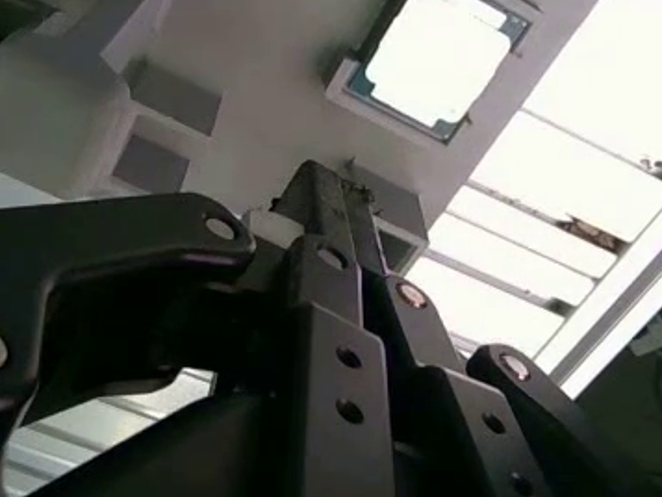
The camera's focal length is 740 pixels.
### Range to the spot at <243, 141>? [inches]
approx. 12.0 in

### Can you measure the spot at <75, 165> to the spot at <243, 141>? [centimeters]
approx. 15.1 cm

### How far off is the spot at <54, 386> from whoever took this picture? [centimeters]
approx. 9.5 cm

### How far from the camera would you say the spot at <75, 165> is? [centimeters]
approx. 15.7 cm

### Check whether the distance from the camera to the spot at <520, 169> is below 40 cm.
yes

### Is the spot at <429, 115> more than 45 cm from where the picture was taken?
no

